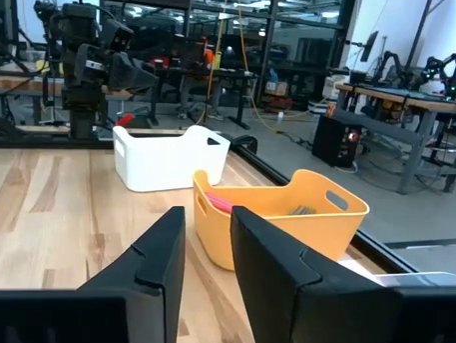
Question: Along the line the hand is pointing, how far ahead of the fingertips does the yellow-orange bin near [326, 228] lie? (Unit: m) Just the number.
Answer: 0.221

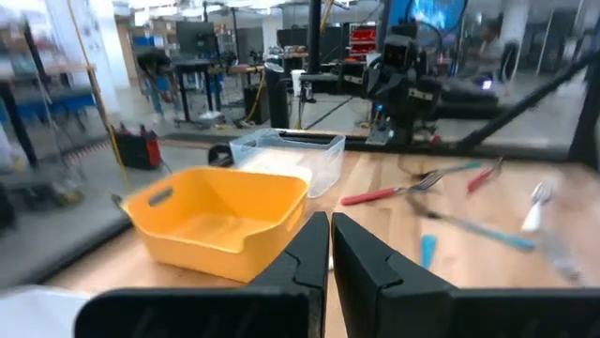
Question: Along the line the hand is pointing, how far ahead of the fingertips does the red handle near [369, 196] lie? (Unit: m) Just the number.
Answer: 0.370

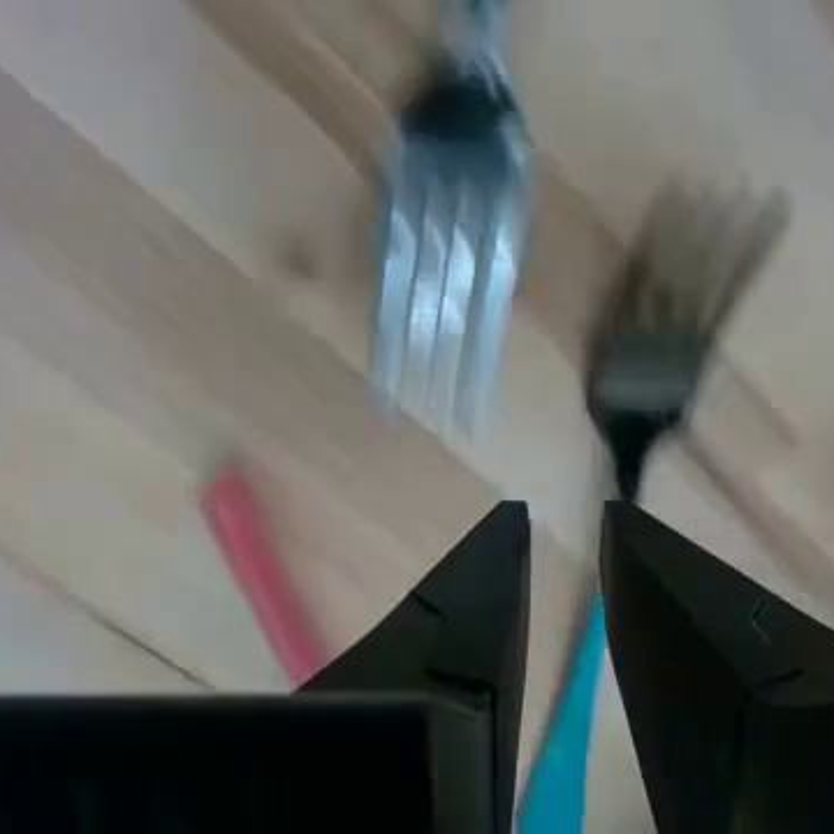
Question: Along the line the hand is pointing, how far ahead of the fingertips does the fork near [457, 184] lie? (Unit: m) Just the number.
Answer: 0.054

